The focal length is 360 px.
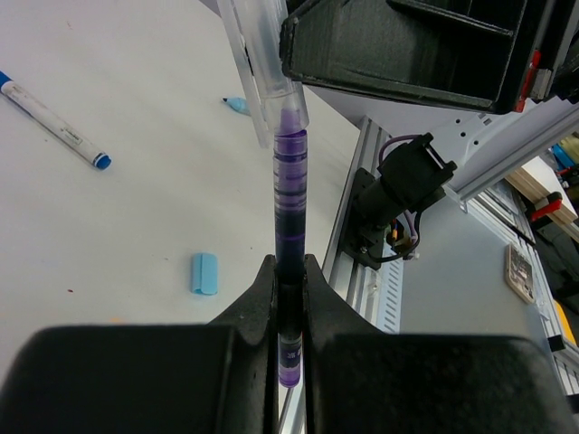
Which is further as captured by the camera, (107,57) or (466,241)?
(466,241)

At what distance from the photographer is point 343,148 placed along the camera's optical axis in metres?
0.641

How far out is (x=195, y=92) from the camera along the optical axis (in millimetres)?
490

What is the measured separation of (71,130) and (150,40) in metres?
0.236

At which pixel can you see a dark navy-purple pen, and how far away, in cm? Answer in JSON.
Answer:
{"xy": [289, 208], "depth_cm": 10.5}

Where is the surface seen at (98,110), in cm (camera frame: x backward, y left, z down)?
(-38.1, 21.3, -11.7)

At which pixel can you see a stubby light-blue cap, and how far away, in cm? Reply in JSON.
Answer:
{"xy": [205, 274], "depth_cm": 33.3}

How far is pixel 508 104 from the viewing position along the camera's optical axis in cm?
11.8

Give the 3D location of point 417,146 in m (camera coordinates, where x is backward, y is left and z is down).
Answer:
(-0.450, -0.156, -0.092)

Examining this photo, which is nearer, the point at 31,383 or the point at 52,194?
the point at 31,383

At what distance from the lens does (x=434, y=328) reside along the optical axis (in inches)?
19.74

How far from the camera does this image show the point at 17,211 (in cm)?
28.4

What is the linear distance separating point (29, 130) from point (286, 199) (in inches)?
13.30

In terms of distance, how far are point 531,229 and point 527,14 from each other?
3.563ft

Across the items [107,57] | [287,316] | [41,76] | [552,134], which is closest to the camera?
[287,316]

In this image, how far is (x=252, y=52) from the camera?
0.284 feet

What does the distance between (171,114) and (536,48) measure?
0.408 m

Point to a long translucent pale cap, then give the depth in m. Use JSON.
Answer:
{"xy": [260, 76], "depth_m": 0.089}

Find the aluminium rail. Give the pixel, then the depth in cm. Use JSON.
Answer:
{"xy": [341, 273], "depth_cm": 45.7}

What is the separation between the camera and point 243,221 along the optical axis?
413 millimetres

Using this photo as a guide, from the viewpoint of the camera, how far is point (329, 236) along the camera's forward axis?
48.6cm
